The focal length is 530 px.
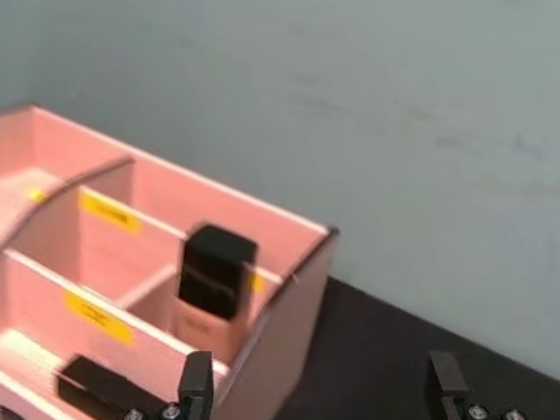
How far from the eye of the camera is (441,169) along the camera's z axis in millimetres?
455

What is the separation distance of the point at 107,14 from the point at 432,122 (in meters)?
0.367

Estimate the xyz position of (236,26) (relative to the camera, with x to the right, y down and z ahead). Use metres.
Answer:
(-0.041, -0.175, 0.501)

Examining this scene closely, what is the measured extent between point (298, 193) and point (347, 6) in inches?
7.32

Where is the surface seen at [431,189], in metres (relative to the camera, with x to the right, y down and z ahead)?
(0.134, -0.018, 0.466)

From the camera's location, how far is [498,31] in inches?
15.52

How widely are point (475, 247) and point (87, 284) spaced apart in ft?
1.060

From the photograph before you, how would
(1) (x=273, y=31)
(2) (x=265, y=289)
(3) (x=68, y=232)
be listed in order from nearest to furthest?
1. (2) (x=265, y=289)
2. (3) (x=68, y=232)
3. (1) (x=273, y=31)

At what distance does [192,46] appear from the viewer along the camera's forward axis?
1.754 feet

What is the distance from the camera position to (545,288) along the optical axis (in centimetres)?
44.8

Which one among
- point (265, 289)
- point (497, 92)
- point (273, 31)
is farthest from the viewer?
point (273, 31)

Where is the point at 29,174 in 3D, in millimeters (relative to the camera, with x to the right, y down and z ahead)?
(-207, -29, 443)

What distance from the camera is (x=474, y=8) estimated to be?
1.301 feet

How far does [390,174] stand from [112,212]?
249 mm

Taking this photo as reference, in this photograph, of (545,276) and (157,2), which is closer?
(545,276)

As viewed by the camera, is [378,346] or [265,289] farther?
[378,346]

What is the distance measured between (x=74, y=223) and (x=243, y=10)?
256mm

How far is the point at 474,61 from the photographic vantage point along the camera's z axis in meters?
0.410

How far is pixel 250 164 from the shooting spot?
55.3 cm

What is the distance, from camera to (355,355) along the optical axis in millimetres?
435

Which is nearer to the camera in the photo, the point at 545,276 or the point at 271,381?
the point at 271,381

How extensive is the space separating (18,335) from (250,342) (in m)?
0.171

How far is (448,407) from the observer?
143mm
